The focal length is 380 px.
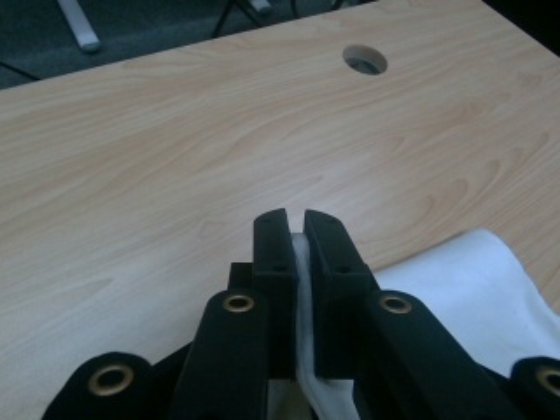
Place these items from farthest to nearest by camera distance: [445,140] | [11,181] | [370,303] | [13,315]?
[445,140] > [11,181] > [13,315] > [370,303]

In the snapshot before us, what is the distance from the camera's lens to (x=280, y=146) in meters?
0.32

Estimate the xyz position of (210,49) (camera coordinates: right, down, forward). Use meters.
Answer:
(-0.069, -0.159, 0.373)

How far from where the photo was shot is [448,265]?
27.9 centimetres

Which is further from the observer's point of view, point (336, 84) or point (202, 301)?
point (336, 84)

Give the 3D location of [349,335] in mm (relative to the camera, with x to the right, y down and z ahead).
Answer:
(14, 25, 77)

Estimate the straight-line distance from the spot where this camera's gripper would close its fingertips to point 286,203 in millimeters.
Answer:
179

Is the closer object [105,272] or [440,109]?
[105,272]

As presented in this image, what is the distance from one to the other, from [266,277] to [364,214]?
0.767 ft

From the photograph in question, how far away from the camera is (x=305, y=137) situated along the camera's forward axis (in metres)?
0.33

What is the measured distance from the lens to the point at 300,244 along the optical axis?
0.10 m

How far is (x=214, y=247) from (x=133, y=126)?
0.13m

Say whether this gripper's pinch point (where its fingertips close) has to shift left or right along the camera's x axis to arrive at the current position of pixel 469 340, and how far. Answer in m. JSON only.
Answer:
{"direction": "right", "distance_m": 0.118}

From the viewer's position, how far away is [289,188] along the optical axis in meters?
0.30

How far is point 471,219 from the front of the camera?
0.32 meters

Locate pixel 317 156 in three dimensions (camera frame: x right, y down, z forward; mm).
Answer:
(31, -45, 324)

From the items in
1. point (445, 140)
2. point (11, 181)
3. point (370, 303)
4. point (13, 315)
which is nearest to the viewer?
point (370, 303)

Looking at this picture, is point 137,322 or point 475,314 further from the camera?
point 475,314

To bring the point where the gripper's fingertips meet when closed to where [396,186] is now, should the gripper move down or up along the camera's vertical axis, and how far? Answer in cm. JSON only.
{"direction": "up", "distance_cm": 2.7}

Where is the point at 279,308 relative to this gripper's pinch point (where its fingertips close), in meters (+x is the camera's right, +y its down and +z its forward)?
(-0.003, 0.013, -0.035)

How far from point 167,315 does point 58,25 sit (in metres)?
1.58

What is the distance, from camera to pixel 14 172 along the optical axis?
26.1 cm

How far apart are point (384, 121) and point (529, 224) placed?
0.494 feet

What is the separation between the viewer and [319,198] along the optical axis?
11.87 inches

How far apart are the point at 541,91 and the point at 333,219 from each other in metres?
0.45

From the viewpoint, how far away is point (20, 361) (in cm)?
20.2

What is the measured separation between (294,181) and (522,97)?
0.969 feet
